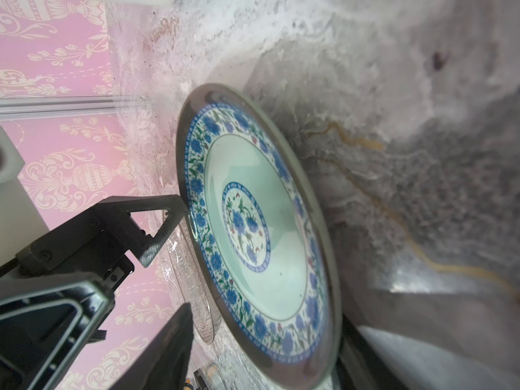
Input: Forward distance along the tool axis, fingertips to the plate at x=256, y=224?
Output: roughly 1.5 in
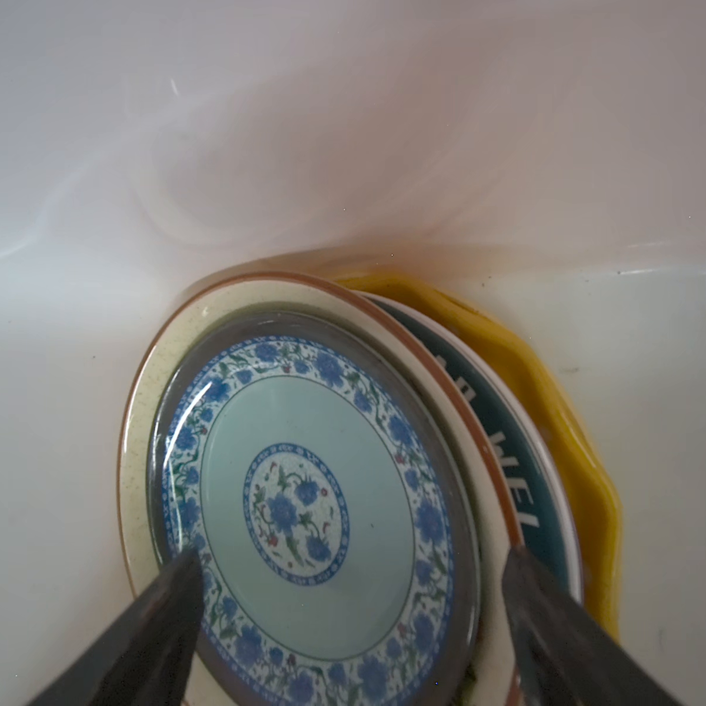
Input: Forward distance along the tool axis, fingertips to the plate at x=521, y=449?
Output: roughly 1.3 in
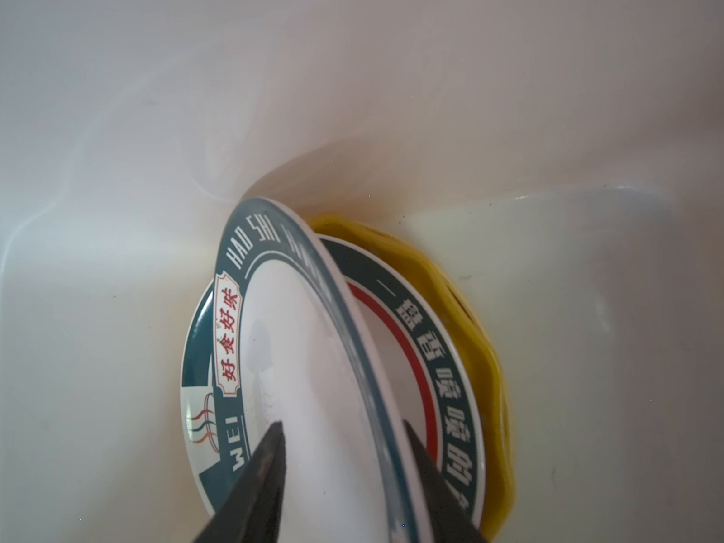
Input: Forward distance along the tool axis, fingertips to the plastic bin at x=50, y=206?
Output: roughly 2.2 in
